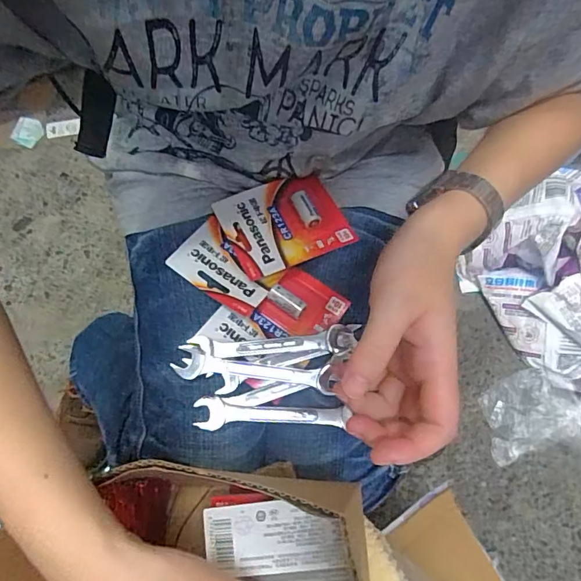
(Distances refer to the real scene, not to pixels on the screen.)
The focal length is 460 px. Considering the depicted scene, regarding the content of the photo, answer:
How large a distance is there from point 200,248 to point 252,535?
0.793ft

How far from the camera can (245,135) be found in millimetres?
412

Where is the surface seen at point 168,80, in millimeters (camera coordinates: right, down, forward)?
(-82, -141, 309)

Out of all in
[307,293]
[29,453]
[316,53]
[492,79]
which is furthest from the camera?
[307,293]

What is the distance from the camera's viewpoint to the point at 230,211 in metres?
0.433

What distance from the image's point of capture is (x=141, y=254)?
1.441 ft

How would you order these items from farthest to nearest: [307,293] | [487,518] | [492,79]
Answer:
1. [487,518]
2. [307,293]
3. [492,79]

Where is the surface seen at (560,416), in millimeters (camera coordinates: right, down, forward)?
(463, 216, 789)

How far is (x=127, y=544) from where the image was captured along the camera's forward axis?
0.729 feet

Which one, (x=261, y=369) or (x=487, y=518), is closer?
(x=261, y=369)

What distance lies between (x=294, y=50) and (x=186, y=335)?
0.775 ft

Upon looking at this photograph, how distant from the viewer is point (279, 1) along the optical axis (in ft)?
0.891

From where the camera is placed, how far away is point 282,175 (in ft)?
1.456

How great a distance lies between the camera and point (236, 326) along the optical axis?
15.91 inches

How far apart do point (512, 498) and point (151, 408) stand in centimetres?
64.1

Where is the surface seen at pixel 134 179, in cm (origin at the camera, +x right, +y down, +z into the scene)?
(-15.2, -10.8, 44.9)

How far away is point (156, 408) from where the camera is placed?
1.281 ft

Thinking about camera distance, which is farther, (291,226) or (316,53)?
(291,226)

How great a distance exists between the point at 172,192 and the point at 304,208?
0.126 meters

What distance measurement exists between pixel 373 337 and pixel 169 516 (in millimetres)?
217

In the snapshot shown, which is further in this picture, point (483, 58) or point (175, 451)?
point (175, 451)

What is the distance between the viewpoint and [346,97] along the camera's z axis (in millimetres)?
339

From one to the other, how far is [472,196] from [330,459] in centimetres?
23.5
